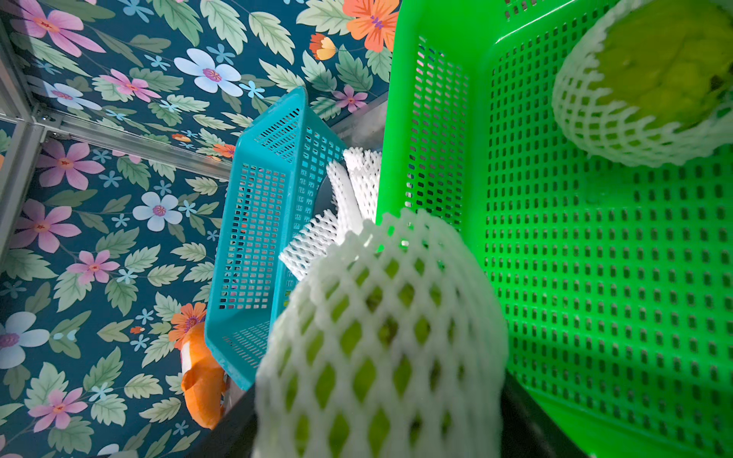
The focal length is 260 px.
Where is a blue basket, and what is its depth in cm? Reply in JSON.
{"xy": [278, 199], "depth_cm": 53.3}
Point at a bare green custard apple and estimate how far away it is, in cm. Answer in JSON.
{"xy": [665, 58], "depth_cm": 11.4}
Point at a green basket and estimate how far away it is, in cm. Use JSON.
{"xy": [599, 244], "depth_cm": 17.9}
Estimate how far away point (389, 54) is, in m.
0.340
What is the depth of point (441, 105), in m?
0.236
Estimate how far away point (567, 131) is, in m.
0.172
